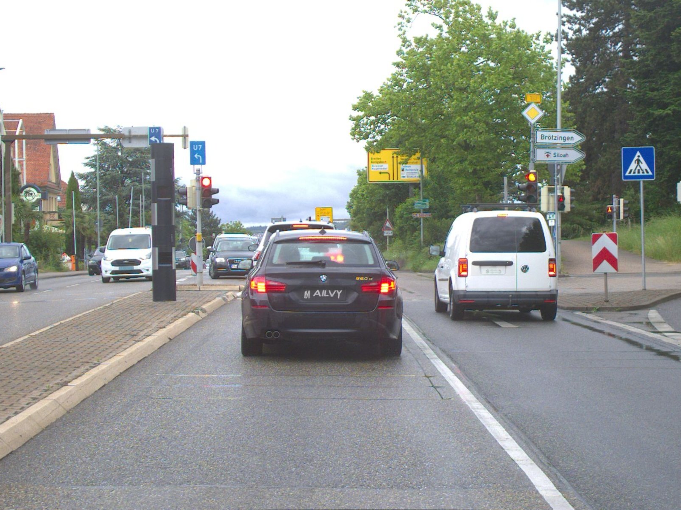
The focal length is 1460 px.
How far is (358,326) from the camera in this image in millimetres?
15711

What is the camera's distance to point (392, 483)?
857 cm

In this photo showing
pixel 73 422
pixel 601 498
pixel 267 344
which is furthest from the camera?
pixel 267 344

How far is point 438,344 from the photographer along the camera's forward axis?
737 inches

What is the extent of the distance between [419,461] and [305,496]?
1.39 metres

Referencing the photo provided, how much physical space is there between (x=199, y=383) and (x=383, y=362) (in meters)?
2.98

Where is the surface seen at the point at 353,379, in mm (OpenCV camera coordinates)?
(126, 1228, 14453)

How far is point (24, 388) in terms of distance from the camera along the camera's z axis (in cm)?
1235

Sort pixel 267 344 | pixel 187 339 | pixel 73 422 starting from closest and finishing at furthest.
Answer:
pixel 73 422 < pixel 267 344 < pixel 187 339

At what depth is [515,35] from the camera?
67.8m

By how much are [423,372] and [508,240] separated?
848cm

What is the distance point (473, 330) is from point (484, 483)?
42.1ft

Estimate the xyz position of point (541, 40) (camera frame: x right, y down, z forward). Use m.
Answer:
(9.34, -9.90, 67.63)

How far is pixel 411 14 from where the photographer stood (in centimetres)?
7139

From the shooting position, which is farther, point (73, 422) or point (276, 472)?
point (73, 422)

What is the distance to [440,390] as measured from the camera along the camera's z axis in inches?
535

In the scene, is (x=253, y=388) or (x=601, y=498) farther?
(x=253, y=388)

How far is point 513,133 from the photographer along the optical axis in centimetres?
6983

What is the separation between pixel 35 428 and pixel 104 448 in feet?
1.97

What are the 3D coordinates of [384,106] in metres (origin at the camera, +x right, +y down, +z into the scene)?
(2.16, -7.38, 72.47)

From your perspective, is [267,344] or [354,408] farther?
[267,344]

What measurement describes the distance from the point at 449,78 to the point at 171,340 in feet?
171

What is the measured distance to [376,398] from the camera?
41.6 feet
